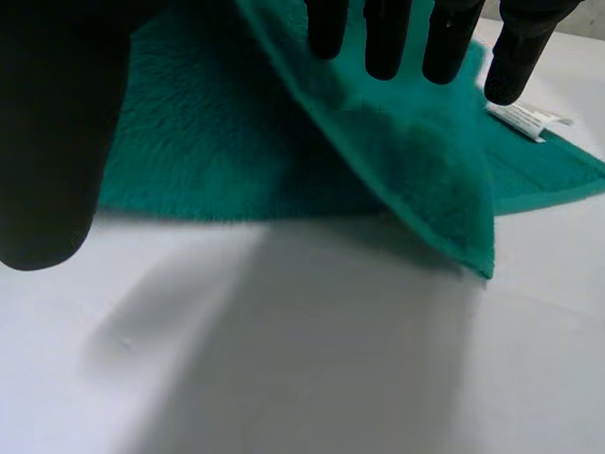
[INFO] estimated depth of the spot at (90,450) (cm): 11.1
[INFO] camera range to the spot at (444,366) (cm): 13.7
[INFO] depth gap the spot at (373,343) vs the spot at (92,433) (cm): 2.5
[INFO] range to the spot at (44,396) (cm): 11.9
[INFO] line length the spot at (373,343) to the spot at (395,449) (cm): 3.2
[INFO] the spot at (444,366) → the spot at (44,396) length (cm): 12.0
